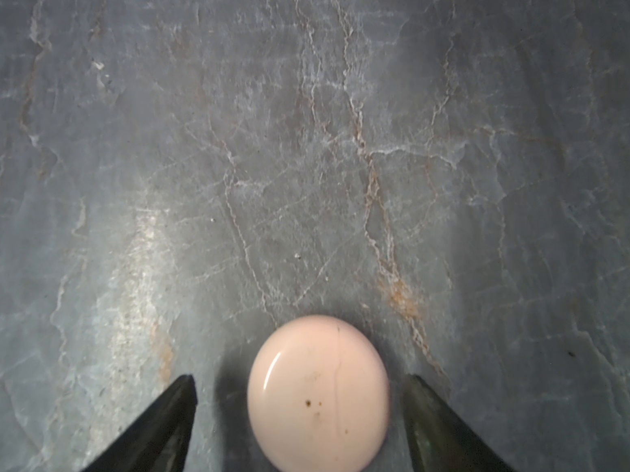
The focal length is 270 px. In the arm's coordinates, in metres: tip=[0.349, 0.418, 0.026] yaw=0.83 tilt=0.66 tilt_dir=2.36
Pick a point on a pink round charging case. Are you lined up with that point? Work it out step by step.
Pink round charging case: pixel (318, 405)
Spot straight below the gripper: (296, 393)
Error right in the image ≈ 0.006 m
Error up in the image ≈ -0.002 m
Image right, in the arm's axes = (cos(yaw), sin(yaw)) = (cos(0.83), sin(0.83)) = (0.675, 0.738)
Image up, in the arm's axes = (-sin(yaw), cos(yaw)) = (-0.738, 0.675)
Move = error right × image right + error up × image up = 0.006 × (0.675, 0.738) + (-0.002) × (-0.738, 0.675) = (0.006, 0.003) m
New position = tip + move = (0.349, 0.418) + (0.006, 0.003) = (0.355, 0.421) m
Length of the move = √(0.006² + 0.003²) = 0.007 m
Lined up (within 0.02 m)? 0.007 < 0.02, so yes
